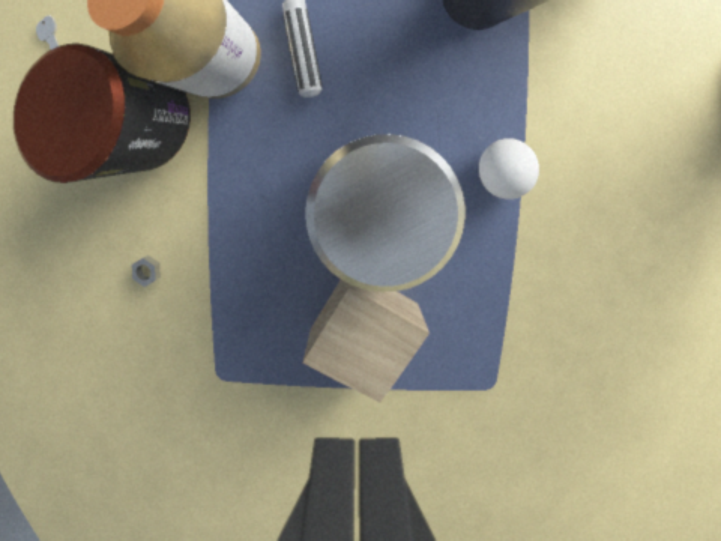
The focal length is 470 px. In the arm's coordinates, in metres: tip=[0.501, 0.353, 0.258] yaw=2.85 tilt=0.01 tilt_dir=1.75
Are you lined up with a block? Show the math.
Block: at (365, 338)
Where the gripper would land: (354, 248)
Offset right in the picture ≈ 0.006 m
Offset up in the picture ≈ -0.045 m
Picture right, in the arm's axes = (cos(yaw), sin(yaw)) = (cos(2.85), sin(2.85)) = (-0.958, 0.287)
Picture up, in the arm's axes = (-sin(yaw), cos(yaw)) = (-0.287, -0.958)
Move = offset right * picture right + offset up * picture up = 0.006 * (-0.958, 0.287) + (-0.045) * (-0.287, -0.958) = (0.007, 0.045) m
New position = tip + move = (0.501, 0.353) + (0.007, 0.045) = (0.508, 0.398) m
Length of the move = sqrt(0.007^2 + 0.045^2) = 0.046 m
Lined up (within 0.02 m)? 0.046 >= 0.02, so no
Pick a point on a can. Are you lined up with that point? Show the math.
Can: at (385, 212)
Where the gripper would land: (354, 248)
Offset right in the picture ≈ 0.014 m
Offset up in the picture ≈ 0.039 m
Picture right, in the arm's axes = (cos(yaw), sin(yaw)) = (cos(2.85), sin(2.85)) = (-0.958, 0.287)
Picture up, in the arm's axes = (-sin(yaw), cos(yaw)) = (-0.287, -0.958)
Move = offset right * picture right + offset up * picture up = 0.014 * (-0.958, 0.287) + 0.039 * (-0.287, -0.958) = (-0.025, -0.033) m
New position = tip + move = (0.501, 0.353) + (-0.025, -0.033) = (0.476, 0.320) m
Length of the move = sqrt((-0.025)^2 + (-0.033)^2) = 0.041 m
Lined up (within 0.02 m)? 0.041 >= 0.02, so no
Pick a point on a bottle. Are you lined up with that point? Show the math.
Bottle: at (181, 42)
Where the gripper would land: (354, 248)
Offset right in the picture ≈ -0.077 m
Offset up in the picture ≈ 0.119 m
Picture right, in the arm's axes = (cos(yaw), sin(yaw)) = (cos(2.85), sin(2.85)) = (-0.958, 0.287)
Picture up, in the arm's axes = (-sin(yaw), cos(yaw)) = (-0.287, -0.958)
Move = offset right * picture right + offset up * picture up = -0.077 * (-0.958, 0.287) + 0.119 * (-0.287, -0.958) = (0.040, -0.136) m
New position = tip + move = (0.501, 0.353) + (0.040, -0.136) = (0.541, 0.217) m
Length of the move = sqrt(0.040^2 + (-0.136)^2) = 0.142 m
Lined up (within 0.02 m)? 0.142 >= 0.02, so no
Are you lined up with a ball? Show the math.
Ball: at (508, 169)
Where the gripper would land: (354, 248)
Offset right in the picture ≈ 0.094 m
Offset up in the picture ≈ 0.058 m
Picture right, in the arm's axes = (cos(yaw), sin(yaw)) = (cos(2.85), sin(2.85)) = (-0.958, 0.287)
Picture up, in the arm's axes = (-sin(yaw), cos(yaw)) = (-0.287, -0.958)
Move = offset right * picture right + offset up * picture up = 0.094 * (-0.958, 0.287) + 0.058 * (-0.287, -0.958) = (-0.107, -0.029) m
New position = tip + move = (0.501, 0.353) + (-0.107, -0.029) = (0.394, 0.324) m
Length of the move = sqrt((-0.107)^2 + (-0.029)^2) = 0.111 m
Lined up (within 0.02 m)? 0.111 >= 0.02, so no
